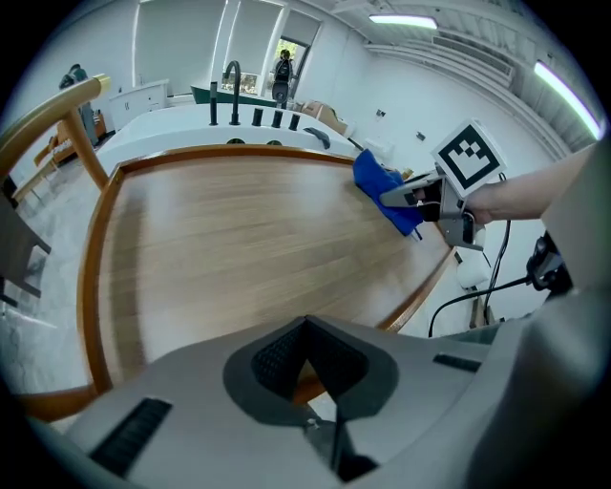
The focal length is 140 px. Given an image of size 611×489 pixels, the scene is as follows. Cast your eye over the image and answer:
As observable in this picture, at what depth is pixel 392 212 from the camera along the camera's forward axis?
227mm

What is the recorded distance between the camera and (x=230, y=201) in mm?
148

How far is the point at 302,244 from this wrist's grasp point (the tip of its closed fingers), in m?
0.070

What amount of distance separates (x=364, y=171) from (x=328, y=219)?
0.439 feet

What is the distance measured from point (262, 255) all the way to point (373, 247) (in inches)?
5.72

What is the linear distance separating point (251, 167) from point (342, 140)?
955 mm

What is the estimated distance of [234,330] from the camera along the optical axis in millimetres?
94

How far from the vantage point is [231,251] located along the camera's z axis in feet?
0.405

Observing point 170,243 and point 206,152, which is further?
point 206,152

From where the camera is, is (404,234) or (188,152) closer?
(188,152)

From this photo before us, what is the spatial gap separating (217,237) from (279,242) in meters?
0.060

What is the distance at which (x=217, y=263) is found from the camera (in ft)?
0.375

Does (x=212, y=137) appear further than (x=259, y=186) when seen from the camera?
Yes

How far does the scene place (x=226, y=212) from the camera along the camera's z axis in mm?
140

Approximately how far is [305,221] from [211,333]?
0.144 metres

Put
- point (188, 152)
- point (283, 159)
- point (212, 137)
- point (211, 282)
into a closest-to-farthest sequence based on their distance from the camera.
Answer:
1. point (211, 282)
2. point (188, 152)
3. point (283, 159)
4. point (212, 137)

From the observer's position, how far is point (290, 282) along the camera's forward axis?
5.04 inches

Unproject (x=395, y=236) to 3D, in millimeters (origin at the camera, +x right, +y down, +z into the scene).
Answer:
(154, -16, 219)

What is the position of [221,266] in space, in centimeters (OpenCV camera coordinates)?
(-7.1, 1.8, 11.4)

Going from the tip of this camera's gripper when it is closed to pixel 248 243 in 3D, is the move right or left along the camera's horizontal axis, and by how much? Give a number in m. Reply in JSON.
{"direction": "left", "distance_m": 0.061}

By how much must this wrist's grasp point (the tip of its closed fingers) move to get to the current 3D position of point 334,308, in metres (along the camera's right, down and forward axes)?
(0.021, 0.006, 0.017)

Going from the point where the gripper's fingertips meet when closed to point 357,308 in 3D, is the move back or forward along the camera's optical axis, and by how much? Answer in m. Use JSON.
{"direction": "forward", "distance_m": 0.025}

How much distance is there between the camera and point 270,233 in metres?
0.146

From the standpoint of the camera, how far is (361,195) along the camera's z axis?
0.245 metres

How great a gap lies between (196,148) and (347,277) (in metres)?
0.261

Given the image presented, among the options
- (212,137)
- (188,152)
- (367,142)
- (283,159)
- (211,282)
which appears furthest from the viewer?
(367,142)

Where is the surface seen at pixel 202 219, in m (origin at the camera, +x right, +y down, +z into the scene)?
(-0.102, -0.027, 0.128)
